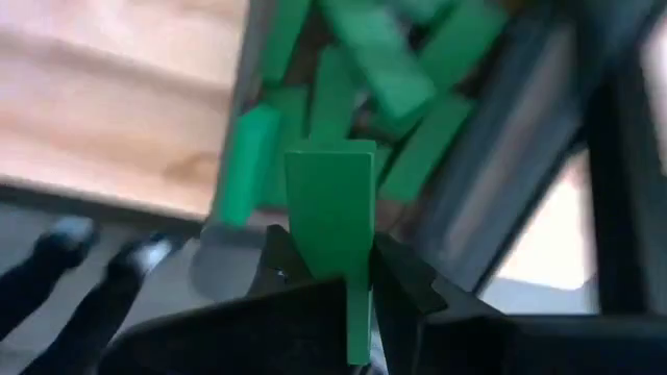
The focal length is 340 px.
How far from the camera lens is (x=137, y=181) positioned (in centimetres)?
22.1

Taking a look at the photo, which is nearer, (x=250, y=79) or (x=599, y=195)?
(x=599, y=195)

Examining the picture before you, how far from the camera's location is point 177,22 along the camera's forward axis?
0.591ft

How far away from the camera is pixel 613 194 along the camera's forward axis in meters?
0.12

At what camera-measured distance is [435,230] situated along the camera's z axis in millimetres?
237

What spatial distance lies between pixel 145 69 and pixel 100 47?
24mm

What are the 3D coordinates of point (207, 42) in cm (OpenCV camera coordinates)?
(-7.3, -8.1, 18.6)

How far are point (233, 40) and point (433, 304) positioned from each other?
0.18m

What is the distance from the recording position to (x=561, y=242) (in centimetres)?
28.1

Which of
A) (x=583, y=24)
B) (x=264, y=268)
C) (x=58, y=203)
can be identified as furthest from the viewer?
(x=58, y=203)

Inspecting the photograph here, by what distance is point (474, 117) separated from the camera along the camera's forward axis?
205 millimetres

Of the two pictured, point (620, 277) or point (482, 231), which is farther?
point (482, 231)

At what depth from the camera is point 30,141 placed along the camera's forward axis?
20.2 cm

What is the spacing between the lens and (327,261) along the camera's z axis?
99mm

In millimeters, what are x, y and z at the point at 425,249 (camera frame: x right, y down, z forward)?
(61, 44, 243)

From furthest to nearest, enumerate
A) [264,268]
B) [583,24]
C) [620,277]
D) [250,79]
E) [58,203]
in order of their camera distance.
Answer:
[58,203], [250,79], [583,24], [620,277], [264,268]

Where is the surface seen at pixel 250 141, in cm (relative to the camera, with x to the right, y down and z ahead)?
(-4.5, -2.4, 17.0)

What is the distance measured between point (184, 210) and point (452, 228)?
0.19 meters

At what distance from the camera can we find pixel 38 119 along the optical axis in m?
0.20

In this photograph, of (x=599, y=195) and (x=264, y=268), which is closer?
(x=264, y=268)

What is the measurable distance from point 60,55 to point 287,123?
127 millimetres

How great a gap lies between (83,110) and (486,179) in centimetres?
25.1

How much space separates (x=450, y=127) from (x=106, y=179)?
22.2 centimetres
